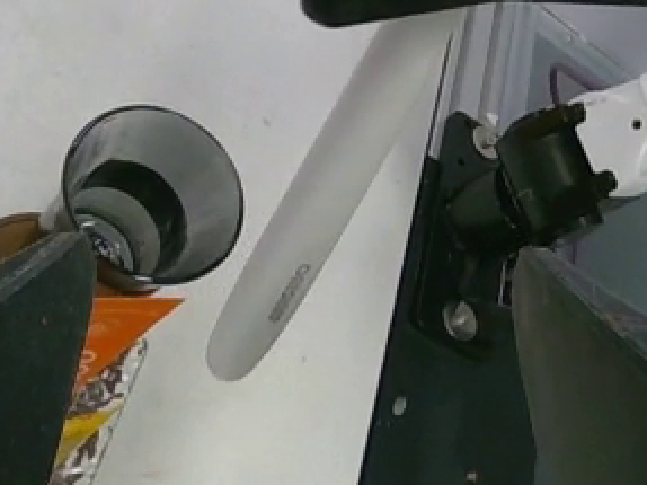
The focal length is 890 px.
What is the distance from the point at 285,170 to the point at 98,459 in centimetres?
27.7

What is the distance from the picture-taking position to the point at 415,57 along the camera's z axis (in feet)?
0.39

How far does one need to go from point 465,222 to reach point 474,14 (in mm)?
241

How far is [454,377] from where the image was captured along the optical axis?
24.43 inches

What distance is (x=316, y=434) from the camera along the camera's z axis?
1.803ft

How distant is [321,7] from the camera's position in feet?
0.27

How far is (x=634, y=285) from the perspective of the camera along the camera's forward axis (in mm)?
778

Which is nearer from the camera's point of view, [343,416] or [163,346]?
[163,346]

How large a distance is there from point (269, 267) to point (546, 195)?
448 millimetres

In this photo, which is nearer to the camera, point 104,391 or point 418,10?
point 418,10

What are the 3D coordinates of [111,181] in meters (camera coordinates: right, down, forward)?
(-0.104, -0.030, 0.436)

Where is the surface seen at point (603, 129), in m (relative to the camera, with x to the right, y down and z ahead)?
(0.174, -0.070, 0.544)

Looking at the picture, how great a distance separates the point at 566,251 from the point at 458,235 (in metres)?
0.13

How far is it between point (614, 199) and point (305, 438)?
0.24 meters

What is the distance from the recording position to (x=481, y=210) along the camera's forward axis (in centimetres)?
63.6

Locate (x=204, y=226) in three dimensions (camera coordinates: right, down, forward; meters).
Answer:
(-0.056, -0.008, 0.419)

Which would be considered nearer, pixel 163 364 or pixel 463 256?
pixel 163 364

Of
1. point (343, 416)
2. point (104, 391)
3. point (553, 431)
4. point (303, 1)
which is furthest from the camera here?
point (343, 416)

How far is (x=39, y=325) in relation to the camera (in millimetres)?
126

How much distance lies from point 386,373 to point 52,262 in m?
0.48

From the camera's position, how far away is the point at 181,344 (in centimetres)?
51.9

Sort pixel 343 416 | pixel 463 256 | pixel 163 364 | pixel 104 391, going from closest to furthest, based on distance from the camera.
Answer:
pixel 104 391, pixel 163 364, pixel 343 416, pixel 463 256

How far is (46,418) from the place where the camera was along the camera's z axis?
13.0cm
